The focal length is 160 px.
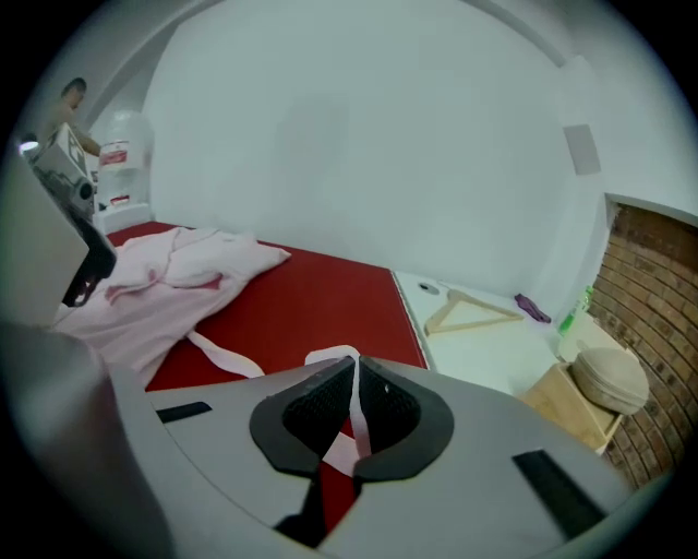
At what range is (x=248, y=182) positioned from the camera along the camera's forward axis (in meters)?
0.448

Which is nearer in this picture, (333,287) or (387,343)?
(387,343)

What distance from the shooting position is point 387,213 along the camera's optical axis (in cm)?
47.8

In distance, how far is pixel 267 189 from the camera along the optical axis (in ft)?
1.502

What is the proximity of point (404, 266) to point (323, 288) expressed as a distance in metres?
0.312

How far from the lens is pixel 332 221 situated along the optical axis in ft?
1.618

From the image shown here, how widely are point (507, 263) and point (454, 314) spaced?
0.438m

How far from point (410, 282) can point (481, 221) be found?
340 mm

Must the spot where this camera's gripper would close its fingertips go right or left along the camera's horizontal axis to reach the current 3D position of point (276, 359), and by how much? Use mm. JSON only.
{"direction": "left", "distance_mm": 85}

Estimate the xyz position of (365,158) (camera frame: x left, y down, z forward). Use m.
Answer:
(-0.026, -0.348, 0.418)

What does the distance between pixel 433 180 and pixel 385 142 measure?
0.183 meters

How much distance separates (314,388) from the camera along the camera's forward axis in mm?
64

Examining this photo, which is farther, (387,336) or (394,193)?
(394,193)

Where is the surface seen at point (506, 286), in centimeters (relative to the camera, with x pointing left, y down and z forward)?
(-62.8, 3.7, 54.8)

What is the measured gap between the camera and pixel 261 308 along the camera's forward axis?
0.760ft

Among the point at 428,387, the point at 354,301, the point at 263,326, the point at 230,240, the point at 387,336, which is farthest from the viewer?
the point at 230,240

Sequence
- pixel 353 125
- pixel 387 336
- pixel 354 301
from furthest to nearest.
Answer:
pixel 353 125, pixel 354 301, pixel 387 336

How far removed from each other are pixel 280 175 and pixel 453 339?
62.5 cm

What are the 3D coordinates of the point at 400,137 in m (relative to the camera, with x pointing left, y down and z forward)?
(-0.129, -0.413, 0.386)

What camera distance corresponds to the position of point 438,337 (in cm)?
26.0

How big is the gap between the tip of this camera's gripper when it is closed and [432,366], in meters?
0.164

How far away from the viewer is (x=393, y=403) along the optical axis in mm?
66

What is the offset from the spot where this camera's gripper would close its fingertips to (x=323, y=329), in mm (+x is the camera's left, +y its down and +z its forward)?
(41, 21, 123)

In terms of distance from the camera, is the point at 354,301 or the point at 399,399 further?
the point at 354,301

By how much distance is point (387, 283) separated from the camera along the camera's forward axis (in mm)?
423

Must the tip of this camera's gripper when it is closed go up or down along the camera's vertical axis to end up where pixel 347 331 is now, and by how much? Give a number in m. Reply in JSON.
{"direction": "down", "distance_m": 0.026}

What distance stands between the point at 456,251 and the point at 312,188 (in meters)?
0.514
